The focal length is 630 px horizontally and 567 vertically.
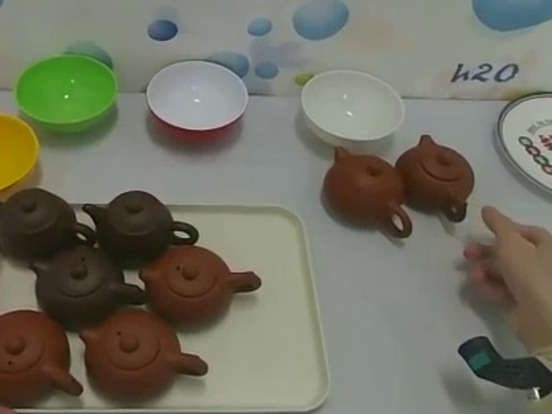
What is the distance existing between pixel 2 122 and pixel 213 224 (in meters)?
0.248

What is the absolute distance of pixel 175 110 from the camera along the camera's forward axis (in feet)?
2.143

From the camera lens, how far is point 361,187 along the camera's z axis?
2.138 ft

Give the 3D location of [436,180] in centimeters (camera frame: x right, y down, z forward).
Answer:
(15.8, -3.2, 67.2)

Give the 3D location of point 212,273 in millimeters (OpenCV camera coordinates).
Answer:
(-57, 64, 568)

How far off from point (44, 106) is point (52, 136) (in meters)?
0.038

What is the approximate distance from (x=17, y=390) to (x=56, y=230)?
0.145m

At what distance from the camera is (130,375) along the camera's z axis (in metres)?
0.522

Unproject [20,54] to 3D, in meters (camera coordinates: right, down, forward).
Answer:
(-0.288, -0.189, 0.668)

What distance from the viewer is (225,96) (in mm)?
675

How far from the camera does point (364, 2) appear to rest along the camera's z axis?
657 mm

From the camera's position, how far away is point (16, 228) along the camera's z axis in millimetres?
553

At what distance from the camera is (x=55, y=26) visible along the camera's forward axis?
0.641 metres

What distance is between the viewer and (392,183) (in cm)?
65.3

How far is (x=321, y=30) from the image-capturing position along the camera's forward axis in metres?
0.687
